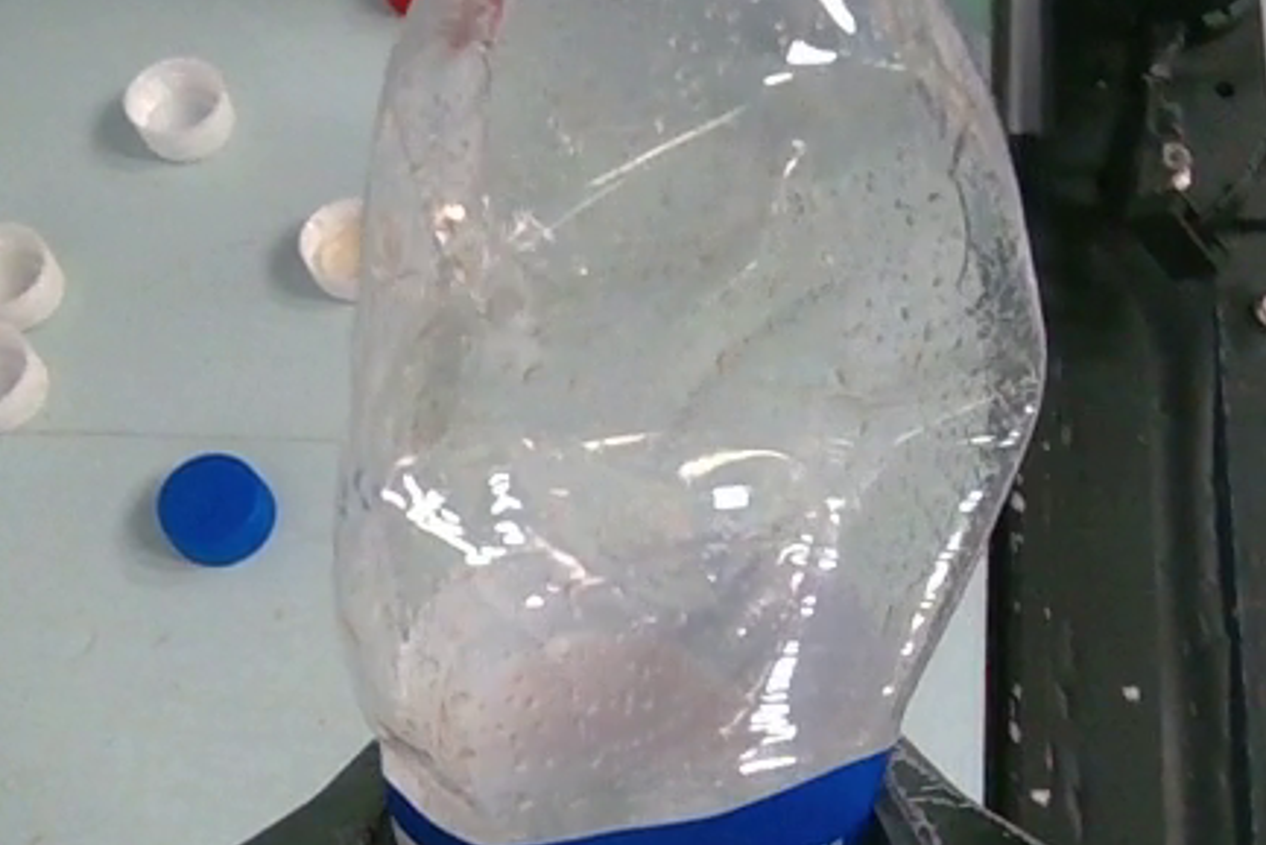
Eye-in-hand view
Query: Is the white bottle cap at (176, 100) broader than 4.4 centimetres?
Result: No.
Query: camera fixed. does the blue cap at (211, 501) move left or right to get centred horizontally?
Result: Right.
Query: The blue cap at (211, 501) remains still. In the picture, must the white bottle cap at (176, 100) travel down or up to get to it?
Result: Down.
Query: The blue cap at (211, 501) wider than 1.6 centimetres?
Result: Yes.
